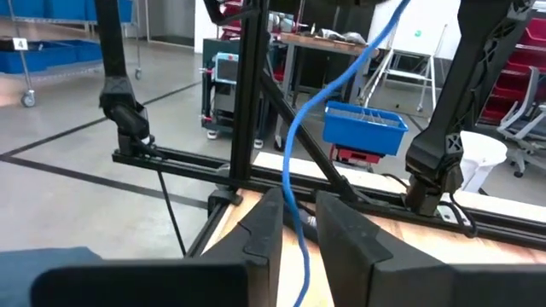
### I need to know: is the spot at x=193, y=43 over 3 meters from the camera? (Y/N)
Y

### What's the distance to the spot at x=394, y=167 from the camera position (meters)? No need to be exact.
~2.40 meters

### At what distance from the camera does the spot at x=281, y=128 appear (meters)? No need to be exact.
~2.64 meters

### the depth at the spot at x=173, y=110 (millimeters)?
~3145 millimeters

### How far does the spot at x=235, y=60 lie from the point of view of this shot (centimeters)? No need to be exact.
~219 centimeters

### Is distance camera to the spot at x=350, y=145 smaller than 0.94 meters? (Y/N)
N

